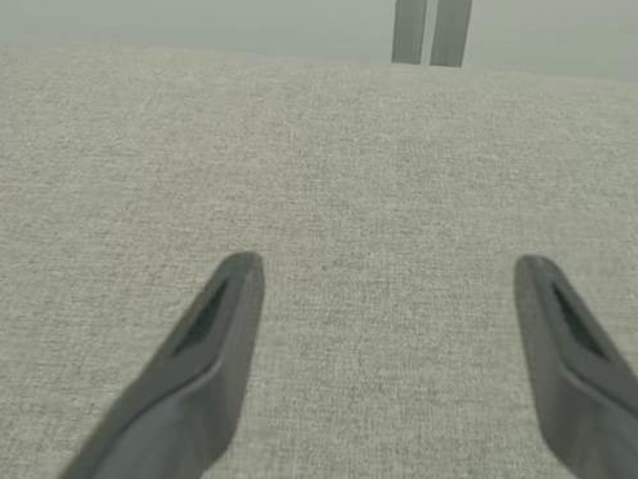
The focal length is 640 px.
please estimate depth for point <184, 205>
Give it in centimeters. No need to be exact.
It's 27 centimeters away.
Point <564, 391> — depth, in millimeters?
79 millimeters from the camera.
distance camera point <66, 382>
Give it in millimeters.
Estimated at 198 millimeters.
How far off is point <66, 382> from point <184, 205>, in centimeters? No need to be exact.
My estimate is 9 centimeters.
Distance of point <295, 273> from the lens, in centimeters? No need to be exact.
Point <295, 273> sits about 23 centimeters away.
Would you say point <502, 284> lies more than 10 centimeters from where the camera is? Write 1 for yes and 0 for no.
1
